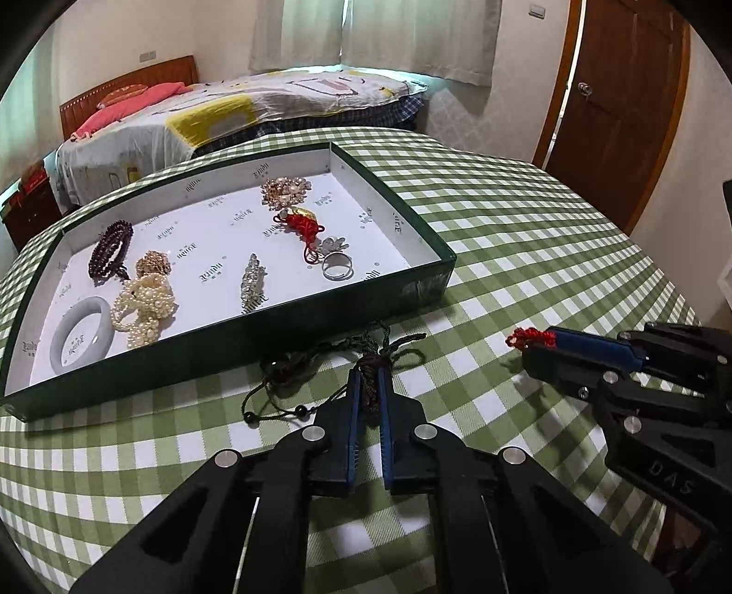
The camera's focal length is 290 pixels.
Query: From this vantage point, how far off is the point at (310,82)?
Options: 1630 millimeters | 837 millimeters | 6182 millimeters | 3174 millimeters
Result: 837 millimeters
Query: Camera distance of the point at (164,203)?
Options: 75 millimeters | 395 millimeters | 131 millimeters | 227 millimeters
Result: 227 millimeters
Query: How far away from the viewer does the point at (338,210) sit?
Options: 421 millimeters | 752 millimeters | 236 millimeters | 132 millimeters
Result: 236 millimeters
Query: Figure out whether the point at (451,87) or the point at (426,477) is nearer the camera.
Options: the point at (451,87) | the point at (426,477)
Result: the point at (426,477)
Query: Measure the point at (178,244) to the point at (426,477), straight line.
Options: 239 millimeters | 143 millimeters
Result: 239 millimeters
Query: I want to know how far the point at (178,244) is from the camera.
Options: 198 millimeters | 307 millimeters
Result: 198 millimeters
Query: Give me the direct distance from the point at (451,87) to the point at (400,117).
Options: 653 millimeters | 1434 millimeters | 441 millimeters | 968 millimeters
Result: 441 millimeters
